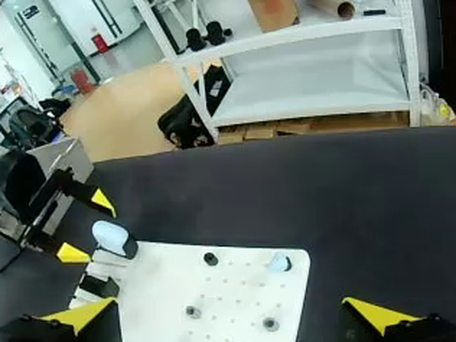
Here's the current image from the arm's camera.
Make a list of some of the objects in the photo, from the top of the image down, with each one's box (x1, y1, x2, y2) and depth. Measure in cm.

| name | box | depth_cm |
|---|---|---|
| white metal shelf | [176, 13, 401, 66] | 107.8 |
| black dumbbell | [206, 22, 227, 46] | 130.0 |
| black dumbbell | [186, 29, 206, 52] | 133.8 |
| white metal shelf | [212, 59, 410, 127] | 148.3 |
| light blue plastic part | [92, 221, 130, 257] | 34.1 |

